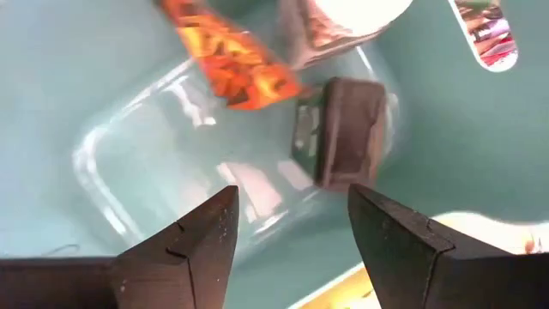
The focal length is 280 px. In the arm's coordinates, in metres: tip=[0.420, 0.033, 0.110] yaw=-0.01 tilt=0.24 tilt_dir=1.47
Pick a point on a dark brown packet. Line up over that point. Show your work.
Dark brown packet: at (343, 129)
Going straight down, the gripper lands at: (283, 159)
Error right in the image ≈ 0.026 m
Error up in the image ≈ 0.026 m
Image right, in the arm's axes = (cos(yaw), sin(yaw)) = (cos(-0.01), sin(-0.01)) = (1.000, -0.010)
Image up, in the arm's axes = (-sin(yaw), cos(yaw)) = (0.010, 1.000)
Move = error right × image right + error up × image up = 0.026 × (1.000, -0.010) + 0.026 × (0.010, 1.000) = (0.026, 0.026) m
Goal = tip + move = (0.420, 0.033) + (0.026, 0.026) = (0.446, 0.059) m
Distance to move = √(0.026² + 0.026²) = 0.037 m
Lined up to begin with (within 0.02 m)? 0.037 ≥ 0.02, so no
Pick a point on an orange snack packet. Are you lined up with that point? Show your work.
Orange snack packet: at (232, 55)
Going straight down, the gripper lands at: (283, 159)
Error right in the image ≈ -0.029 m
Error up in the image ≈ 0.062 m
Image right, in the arm's axes = (cos(yaw), sin(yaw)) = (cos(-0.01), sin(-0.01)) = (1.000, -0.010)
Image up, in the arm's axes = (-sin(yaw), cos(yaw)) = (0.010, 1.000)
Move = error right × image right + error up × image up = -0.029 × (1.000, -0.010) + 0.062 × (0.010, 1.000) = (-0.028, 0.062) m
Goal = tip + move = (0.420, 0.033) + (-0.028, 0.062) = (0.392, 0.095) m
Distance to move = √((-0.028)² + 0.062²) = 0.068 m
Lined up (within 0.02 m)? 0.068 ≥ 0.02, so no
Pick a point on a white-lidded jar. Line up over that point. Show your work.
White-lidded jar: at (343, 21)
Going straight down, the gripper lands at: (283, 159)
Error right in the image ≈ 0.017 m
Error up in the image ≈ 0.069 m
Image right, in the arm's axes = (cos(yaw), sin(yaw)) = (cos(-0.01), sin(-0.01)) = (1.000, -0.010)
Image up, in the arm's axes = (-sin(yaw), cos(yaw)) = (0.010, 1.000)
Move = error right × image right + error up × image up = 0.017 × (1.000, -0.010) + 0.069 × (0.010, 1.000) = (0.018, 0.069) m
Goal = tip + move = (0.420, 0.033) + (0.018, 0.069) = (0.438, 0.102) m
Distance to move = √(0.018² + 0.069²) = 0.071 m
Lined up to begin with (within 0.02 m)? 0.071 ≥ 0.02, so no
